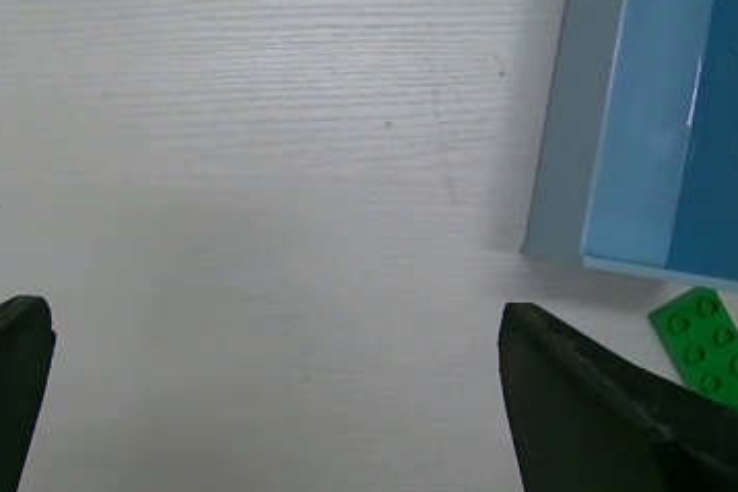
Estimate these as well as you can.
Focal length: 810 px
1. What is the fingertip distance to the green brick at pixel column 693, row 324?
The green brick at pixel column 693, row 324 is 0.299 m away.
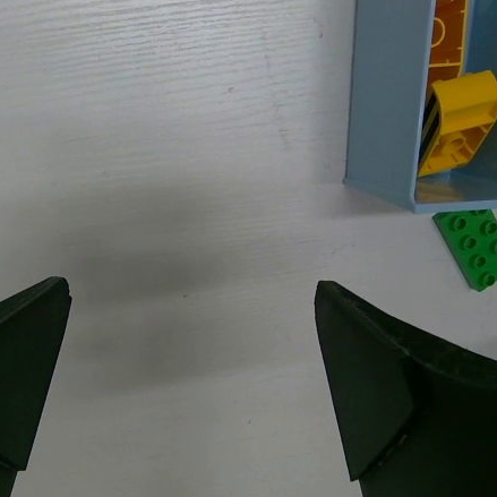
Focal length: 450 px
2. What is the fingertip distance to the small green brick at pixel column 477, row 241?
The small green brick at pixel column 477, row 241 is 0.222 m away.
